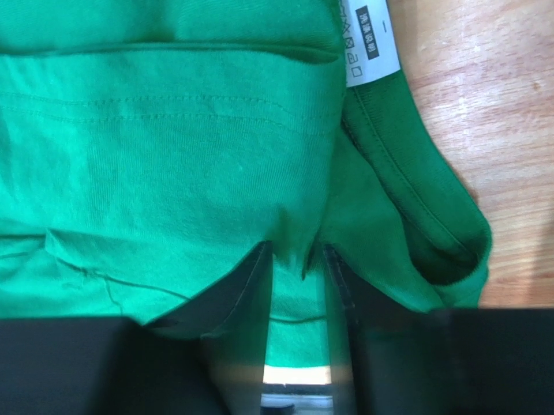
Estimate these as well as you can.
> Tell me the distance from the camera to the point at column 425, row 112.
About 0.132 m.
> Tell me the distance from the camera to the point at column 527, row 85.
About 0.118 m.
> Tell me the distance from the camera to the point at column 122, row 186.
About 0.150 m.
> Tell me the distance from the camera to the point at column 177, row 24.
About 0.122 m.
